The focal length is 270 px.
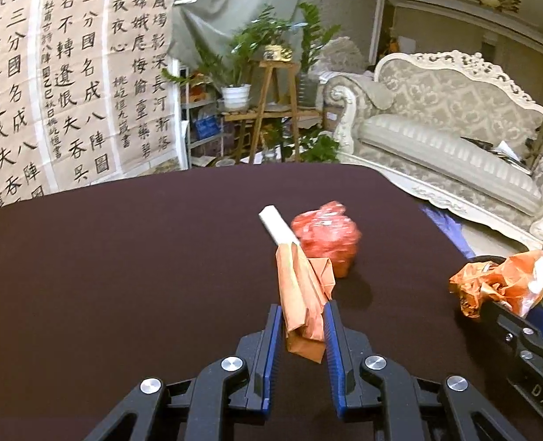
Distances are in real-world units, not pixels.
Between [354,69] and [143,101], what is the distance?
125.65 inches

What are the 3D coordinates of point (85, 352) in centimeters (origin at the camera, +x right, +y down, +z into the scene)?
(-14.4, 9.2, 14.8)

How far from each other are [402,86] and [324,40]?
2.832 ft

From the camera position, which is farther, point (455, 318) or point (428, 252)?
point (428, 252)

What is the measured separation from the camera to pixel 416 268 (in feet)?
0.758

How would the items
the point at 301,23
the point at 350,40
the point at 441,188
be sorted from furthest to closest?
the point at 350,40 → the point at 441,188 → the point at 301,23

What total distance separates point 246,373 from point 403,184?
1.726 m

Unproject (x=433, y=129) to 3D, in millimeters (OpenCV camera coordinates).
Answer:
(997, -603, 1411)

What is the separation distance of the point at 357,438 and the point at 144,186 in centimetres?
37.3

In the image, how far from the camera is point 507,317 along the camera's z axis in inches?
4.15

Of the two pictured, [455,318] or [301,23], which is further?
[301,23]

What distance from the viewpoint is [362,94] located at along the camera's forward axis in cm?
151.3

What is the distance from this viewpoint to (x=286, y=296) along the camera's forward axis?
11.8cm

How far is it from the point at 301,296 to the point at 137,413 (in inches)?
3.29

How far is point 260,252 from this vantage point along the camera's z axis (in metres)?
0.245

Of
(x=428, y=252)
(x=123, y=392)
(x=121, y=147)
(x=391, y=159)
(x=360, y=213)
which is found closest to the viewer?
(x=123, y=392)

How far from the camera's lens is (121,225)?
0.908 ft

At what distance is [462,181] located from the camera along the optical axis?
50.45 inches

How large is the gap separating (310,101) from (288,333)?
1529 mm

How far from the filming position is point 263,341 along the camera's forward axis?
85mm

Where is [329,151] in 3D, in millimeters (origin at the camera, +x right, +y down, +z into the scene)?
(341, -421, 1573)

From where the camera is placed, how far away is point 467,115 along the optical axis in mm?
1534

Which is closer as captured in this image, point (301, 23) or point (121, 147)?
point (121, 147)
